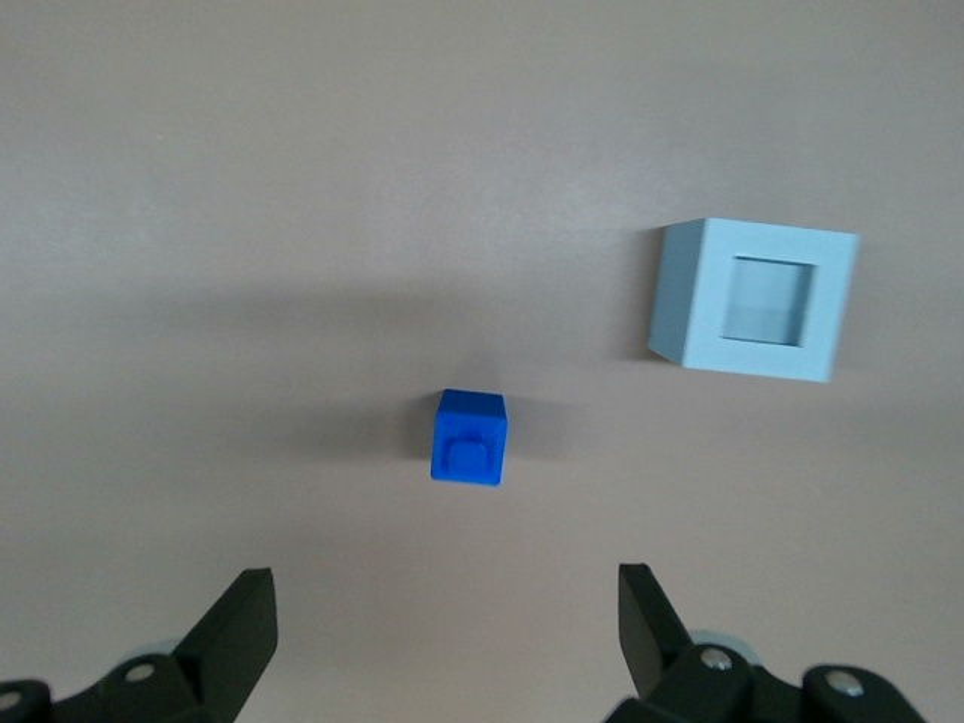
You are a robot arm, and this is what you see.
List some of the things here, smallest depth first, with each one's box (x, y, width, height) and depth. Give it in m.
1. light blue box: [649, 218, 210, 163]; 0.358 m
2. blue cube: [431, 389, 77, 96]; 0.372 m

